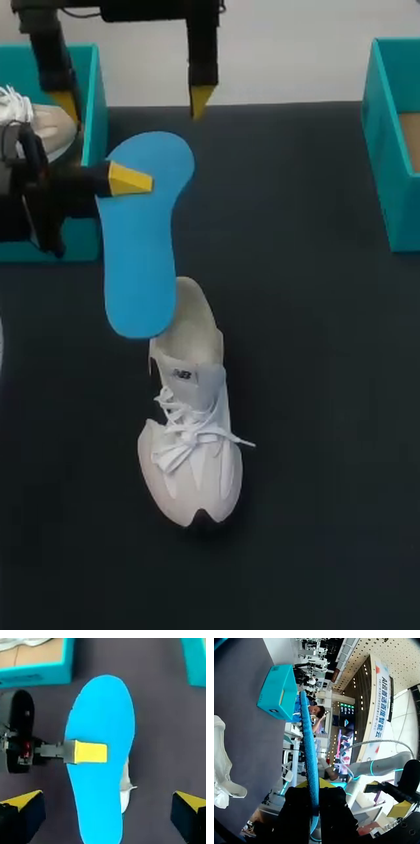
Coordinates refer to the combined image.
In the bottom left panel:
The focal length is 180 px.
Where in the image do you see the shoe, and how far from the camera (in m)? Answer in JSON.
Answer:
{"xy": [127, 795], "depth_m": 0.491}

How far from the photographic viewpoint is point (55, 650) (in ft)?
1.786

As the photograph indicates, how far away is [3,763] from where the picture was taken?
18.8 cm

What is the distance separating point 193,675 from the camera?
517 millimetres

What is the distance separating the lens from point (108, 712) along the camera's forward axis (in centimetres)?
22.8

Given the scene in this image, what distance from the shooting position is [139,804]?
0.544m

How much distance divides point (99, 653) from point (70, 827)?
0.590 m

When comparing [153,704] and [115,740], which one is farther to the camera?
[153,704]

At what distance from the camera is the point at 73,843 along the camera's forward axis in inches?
21.02

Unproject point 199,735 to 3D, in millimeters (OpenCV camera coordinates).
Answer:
(334, -14, 554)

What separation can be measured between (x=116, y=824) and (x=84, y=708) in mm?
163

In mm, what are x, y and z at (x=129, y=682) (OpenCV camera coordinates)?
(85, -189, 554)

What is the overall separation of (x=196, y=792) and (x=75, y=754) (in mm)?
530

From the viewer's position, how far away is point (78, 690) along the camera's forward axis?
1.803 feet

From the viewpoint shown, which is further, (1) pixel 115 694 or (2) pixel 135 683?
(2) pixel 135 683

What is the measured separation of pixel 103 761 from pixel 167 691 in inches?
17.71

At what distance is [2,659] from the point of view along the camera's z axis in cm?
54.0

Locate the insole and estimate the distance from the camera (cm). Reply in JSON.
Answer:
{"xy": [101, 797], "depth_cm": 21.8}

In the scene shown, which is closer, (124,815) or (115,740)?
(115,740)
